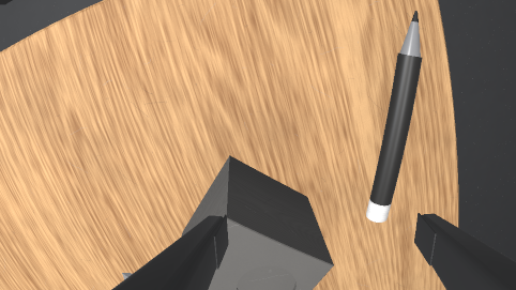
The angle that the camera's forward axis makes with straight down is 21°.
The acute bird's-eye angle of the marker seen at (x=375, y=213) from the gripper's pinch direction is 83°.
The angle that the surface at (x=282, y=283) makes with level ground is 0°.
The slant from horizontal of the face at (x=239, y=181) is 90°.
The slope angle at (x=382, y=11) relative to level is 0°.
